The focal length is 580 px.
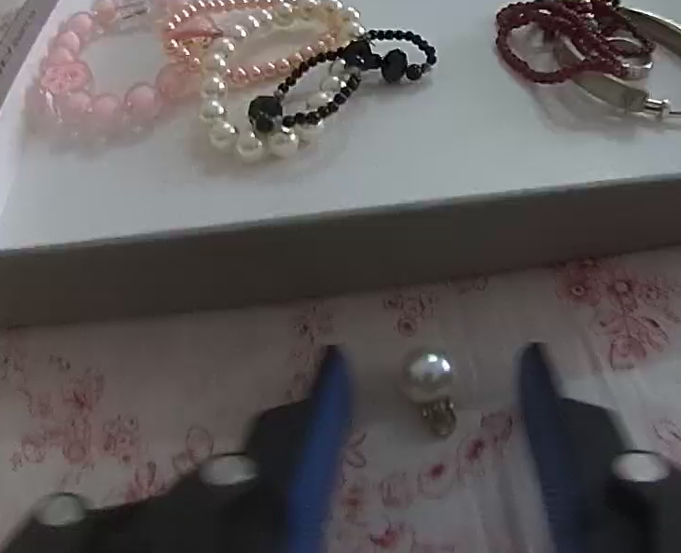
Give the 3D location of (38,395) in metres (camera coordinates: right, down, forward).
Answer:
(-0.082, 0.033, 0.136)

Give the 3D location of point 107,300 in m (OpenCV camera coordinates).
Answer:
(-0.058, 0.007, 0.135)

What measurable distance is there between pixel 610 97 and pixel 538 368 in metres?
0.114

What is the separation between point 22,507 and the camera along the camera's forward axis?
4.70 inches

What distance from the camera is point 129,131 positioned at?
18.6 centimetres

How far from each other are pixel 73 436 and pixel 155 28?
0.558ft

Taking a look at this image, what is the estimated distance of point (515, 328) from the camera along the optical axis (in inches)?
5.41

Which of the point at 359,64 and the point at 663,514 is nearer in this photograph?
the point at 663,514

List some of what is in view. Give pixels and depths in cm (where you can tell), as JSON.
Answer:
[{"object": "grey tray", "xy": [401, 249], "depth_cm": 12.9}, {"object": "pearl earring", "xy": [429, 375], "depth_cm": 12.3}, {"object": "dark red bead strand", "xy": [569, 44]}]

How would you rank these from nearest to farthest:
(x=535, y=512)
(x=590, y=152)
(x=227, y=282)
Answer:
(x=535, y=512) < (x=227, y=282) < (x=590, y=152)

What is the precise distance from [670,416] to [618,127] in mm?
102

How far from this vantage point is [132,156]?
0.179m

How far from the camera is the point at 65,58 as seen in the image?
20.0 centimetres

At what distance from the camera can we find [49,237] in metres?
0.163

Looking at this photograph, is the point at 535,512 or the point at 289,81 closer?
the point at 535,512

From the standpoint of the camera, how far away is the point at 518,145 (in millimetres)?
171

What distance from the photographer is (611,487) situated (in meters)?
0.073

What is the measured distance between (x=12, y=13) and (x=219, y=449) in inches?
10.56
